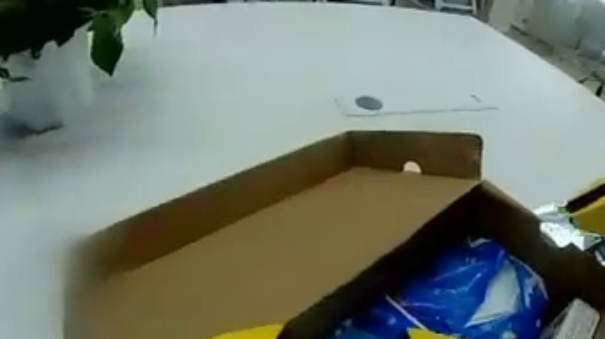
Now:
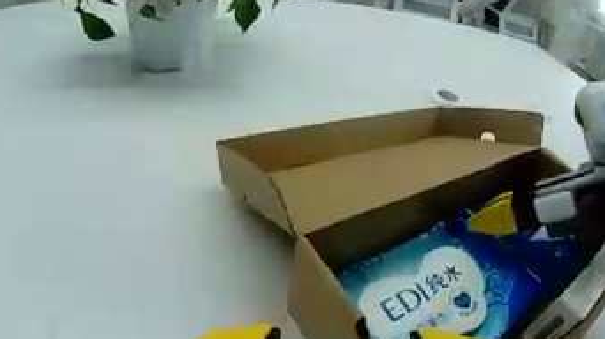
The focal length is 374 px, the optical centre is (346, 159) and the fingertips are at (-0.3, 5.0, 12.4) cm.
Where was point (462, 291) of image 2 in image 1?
out of view
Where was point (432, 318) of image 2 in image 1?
out of view
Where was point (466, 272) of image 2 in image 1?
out of view
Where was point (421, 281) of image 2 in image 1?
out of view
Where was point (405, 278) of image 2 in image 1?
out of view
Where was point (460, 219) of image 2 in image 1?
[376, 311]
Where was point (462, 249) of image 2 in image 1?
out of view
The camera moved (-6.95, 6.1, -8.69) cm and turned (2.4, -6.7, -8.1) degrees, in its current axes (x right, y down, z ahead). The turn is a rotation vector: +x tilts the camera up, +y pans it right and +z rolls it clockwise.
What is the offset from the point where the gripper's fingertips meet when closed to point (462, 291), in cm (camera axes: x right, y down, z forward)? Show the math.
In image 1: out of view, so can't triangulate
Estimated depth ≈ 26.5 cm
Right of the camera ≈ 8.9 cm
Down from the camera ≈ 10.2 cm
Offset = (right, down, depth) - fingertips = (8.9, 10.2, 26.5) - (-0.3, 5.0, 12.4) = (9.2, 5.2, 14.1) cm
Between the fingers? no
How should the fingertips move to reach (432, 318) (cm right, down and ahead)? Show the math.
In image 1: out of view, so can't triangulate
Estimated depth ≈ 24.5 cm
Right of the camera ≈ 6.1 cm
Down from the camera ≈ 11.4 cm
Offset = (right, down, depth) - fingertips = (6.1, 11.4, 24.5) - (-0.3, 5.0, 12.4) = (6.4, 6.4, 12.1) cm
Between the fingers? no
